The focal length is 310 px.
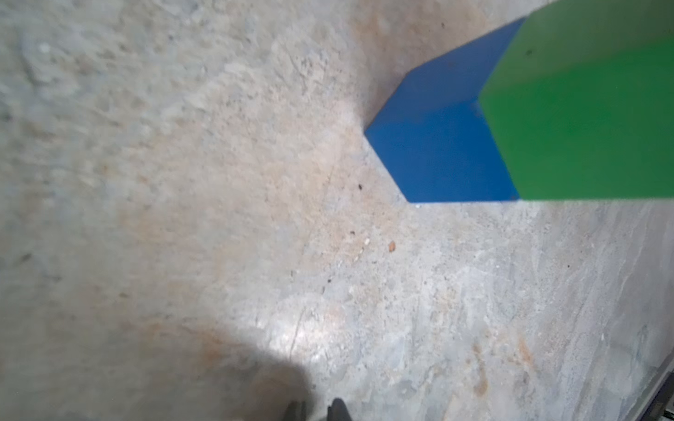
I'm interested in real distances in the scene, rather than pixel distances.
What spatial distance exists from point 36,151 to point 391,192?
93 millimetres

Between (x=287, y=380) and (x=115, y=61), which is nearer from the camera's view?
(x=115, y=61)

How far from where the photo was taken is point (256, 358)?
8.1 centimetres

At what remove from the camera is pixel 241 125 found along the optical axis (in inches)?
3.09

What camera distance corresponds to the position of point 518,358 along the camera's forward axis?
171 millimetres

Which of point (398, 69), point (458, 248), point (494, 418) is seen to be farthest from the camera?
point (494, 418)

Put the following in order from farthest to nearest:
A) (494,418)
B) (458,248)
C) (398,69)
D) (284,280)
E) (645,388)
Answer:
(645,388), (494,418), (458,248), (398,69), (284,280)

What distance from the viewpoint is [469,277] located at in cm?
14.1

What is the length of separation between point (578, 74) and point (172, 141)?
0.080 meters

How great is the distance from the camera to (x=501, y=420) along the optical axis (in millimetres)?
163

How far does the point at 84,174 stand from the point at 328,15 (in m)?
0.074

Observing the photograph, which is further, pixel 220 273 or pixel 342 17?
pixel 342 17

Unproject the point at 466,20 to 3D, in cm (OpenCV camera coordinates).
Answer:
(5.0, -7.0, 13.2)

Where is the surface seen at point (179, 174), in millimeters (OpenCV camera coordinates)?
(-37, -7, 70)

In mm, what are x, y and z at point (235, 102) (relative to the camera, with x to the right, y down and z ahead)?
(-26, -25, 78)

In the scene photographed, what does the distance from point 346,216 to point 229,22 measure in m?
0.057

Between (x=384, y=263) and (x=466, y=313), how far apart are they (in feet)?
0.188

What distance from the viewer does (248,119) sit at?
0.080 meters

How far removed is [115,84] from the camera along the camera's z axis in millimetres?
63

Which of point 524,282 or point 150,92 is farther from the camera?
point 524,282

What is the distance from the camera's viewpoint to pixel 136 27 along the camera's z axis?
0.065 m

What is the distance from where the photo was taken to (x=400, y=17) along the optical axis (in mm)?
110

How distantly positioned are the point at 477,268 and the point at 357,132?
3.38 inches
